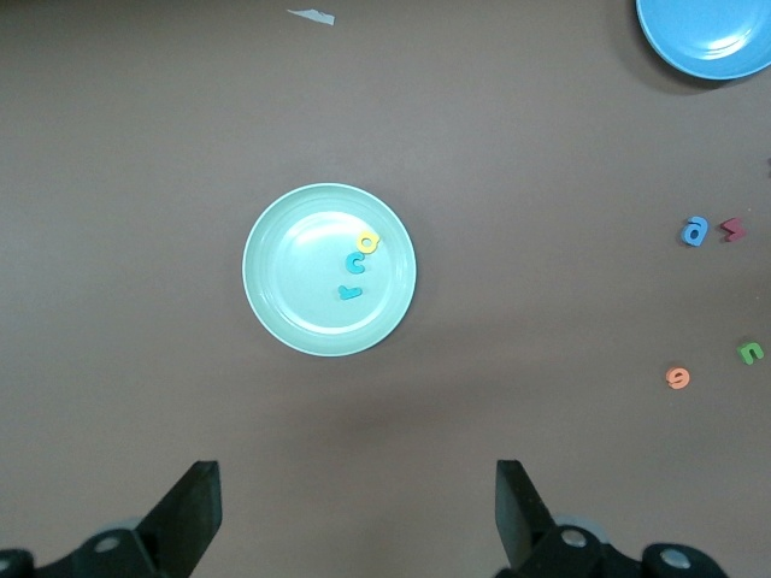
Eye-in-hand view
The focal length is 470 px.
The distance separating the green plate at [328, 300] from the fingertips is 15.7 inches.
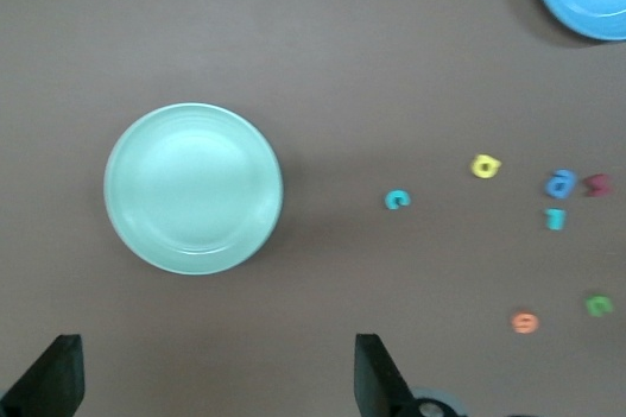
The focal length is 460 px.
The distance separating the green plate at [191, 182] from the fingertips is 14.9 inches.
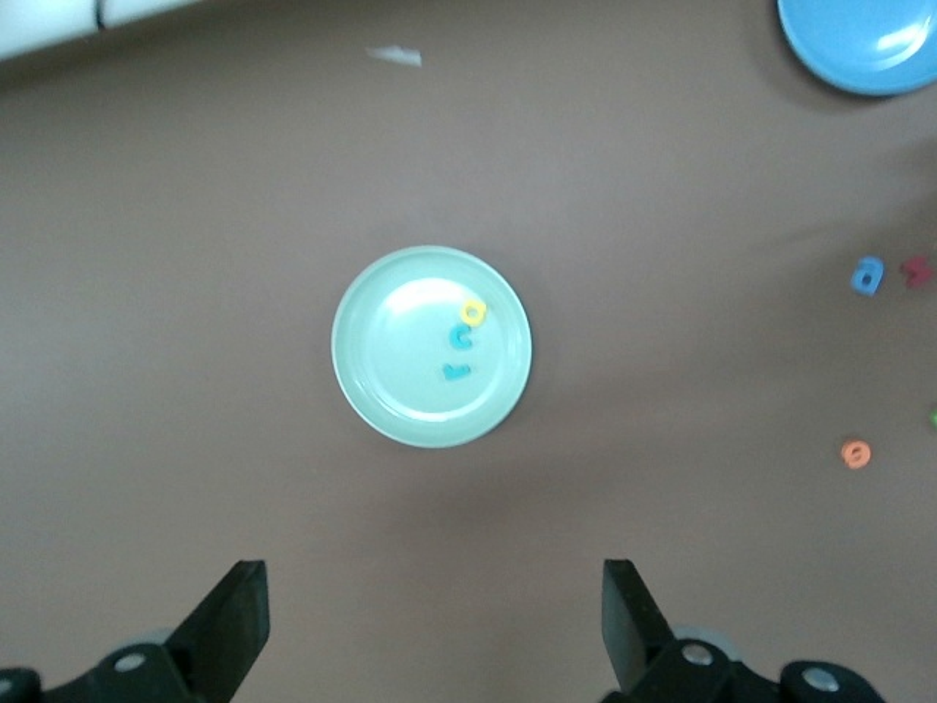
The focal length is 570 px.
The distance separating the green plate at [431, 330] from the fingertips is 16.7 inches.
